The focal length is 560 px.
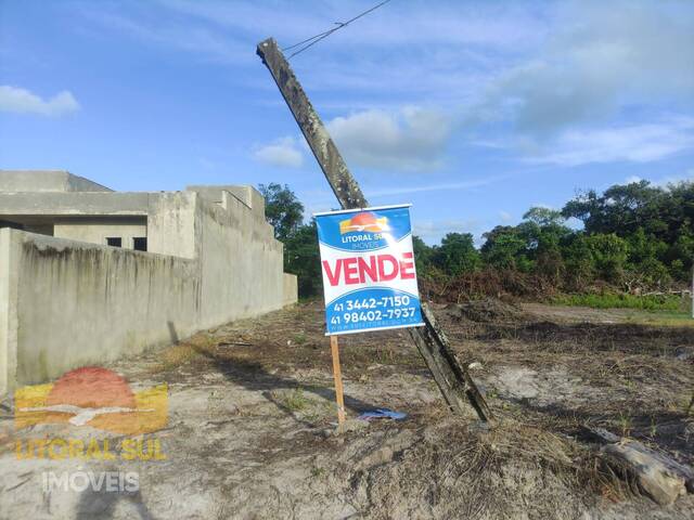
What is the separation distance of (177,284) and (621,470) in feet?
33.0

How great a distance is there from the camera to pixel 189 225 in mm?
13438

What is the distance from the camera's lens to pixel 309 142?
5137 mm

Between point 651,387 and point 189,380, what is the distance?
5982 mm

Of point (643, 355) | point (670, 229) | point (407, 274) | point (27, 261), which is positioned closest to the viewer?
point (407, 274)

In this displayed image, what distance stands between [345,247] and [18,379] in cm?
427

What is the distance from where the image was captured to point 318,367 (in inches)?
337

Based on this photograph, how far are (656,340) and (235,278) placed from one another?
39.3 feet

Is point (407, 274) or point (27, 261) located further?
point (27, 261)

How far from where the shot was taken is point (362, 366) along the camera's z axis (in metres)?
8.62

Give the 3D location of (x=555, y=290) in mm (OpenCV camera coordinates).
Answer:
(9813, 1453, 26125)

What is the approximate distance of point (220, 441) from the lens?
15.8 ft

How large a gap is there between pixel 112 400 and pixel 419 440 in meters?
3.84

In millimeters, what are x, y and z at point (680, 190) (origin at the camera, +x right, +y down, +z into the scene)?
(22125, -4641, 36875)

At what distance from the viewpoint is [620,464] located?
3.49m

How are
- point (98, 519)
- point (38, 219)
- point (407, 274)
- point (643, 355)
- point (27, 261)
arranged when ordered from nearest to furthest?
point (98, 519) < point (407, 274) < point (27, 261) < point (643, 355) < point (38, 219)

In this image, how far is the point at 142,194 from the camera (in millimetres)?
14039

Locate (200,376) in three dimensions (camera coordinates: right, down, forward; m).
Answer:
(-2.09, 1.66, 7.91)

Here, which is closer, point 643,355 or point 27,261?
point 27,261

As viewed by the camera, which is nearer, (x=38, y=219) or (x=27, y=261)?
(x=27, y=261)

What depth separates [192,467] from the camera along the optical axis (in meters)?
4.16

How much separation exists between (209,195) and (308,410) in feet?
39.3

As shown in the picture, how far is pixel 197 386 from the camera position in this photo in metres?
7.20
